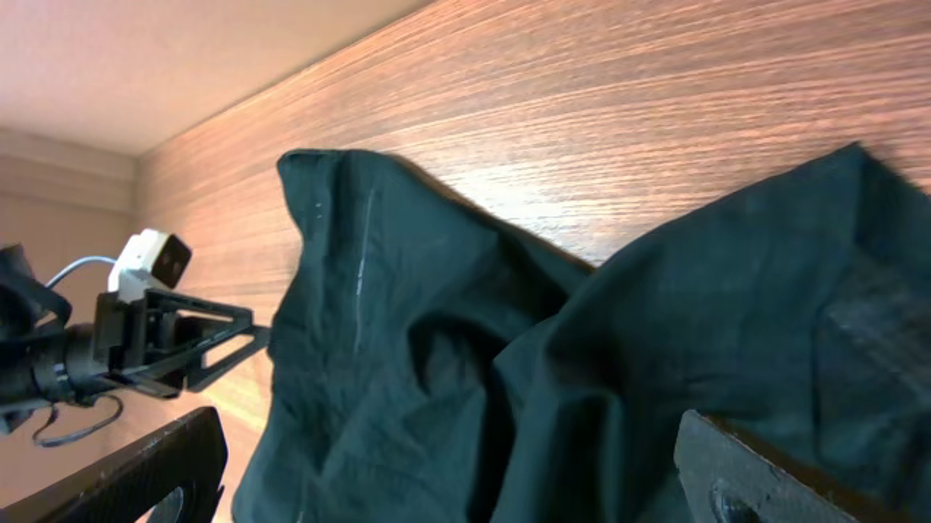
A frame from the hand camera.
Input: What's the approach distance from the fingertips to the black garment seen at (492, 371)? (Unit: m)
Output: 0.162 m
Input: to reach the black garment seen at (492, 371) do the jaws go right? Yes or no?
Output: yes
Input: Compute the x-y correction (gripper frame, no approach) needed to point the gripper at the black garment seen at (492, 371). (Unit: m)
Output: 0.018 m right, 0.110 m down
